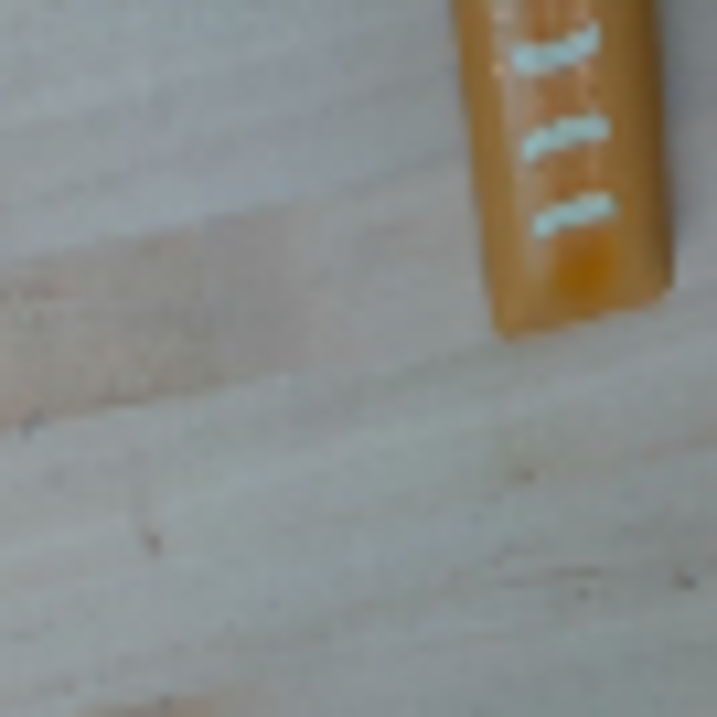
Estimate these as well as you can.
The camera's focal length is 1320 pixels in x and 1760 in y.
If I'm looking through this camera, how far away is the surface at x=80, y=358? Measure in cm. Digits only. 36.8
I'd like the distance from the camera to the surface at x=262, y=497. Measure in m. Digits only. 0.381
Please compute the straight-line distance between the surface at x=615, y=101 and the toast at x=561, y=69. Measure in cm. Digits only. 1.5
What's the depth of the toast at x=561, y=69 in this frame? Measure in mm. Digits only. 307
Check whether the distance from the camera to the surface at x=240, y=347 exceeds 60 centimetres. No
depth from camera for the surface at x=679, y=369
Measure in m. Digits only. 0.361
